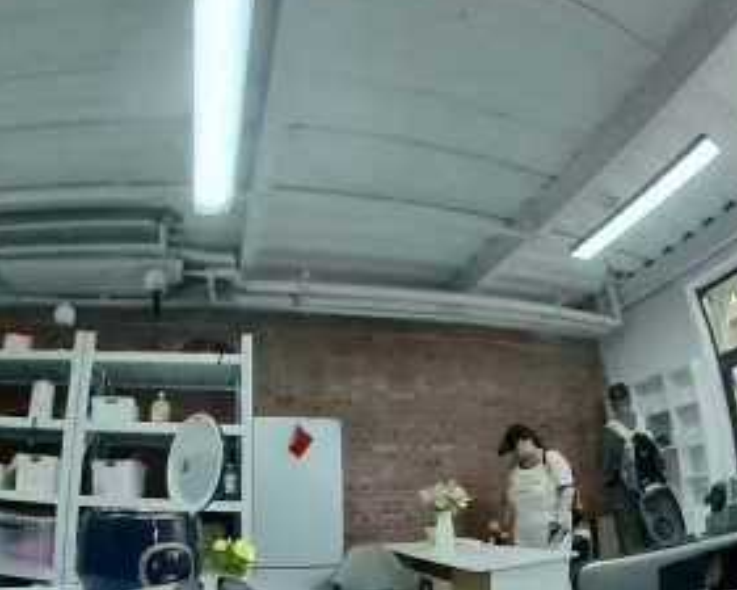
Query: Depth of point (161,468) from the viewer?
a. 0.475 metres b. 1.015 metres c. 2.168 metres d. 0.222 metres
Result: c
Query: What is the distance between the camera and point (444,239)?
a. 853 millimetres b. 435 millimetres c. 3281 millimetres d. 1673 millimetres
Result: c
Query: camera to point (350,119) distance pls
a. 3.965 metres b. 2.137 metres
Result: b
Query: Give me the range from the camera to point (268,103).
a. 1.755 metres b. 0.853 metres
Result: a
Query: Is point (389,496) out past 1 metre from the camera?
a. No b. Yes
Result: b
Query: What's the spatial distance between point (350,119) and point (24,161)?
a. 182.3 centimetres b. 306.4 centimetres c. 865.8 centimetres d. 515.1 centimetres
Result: a
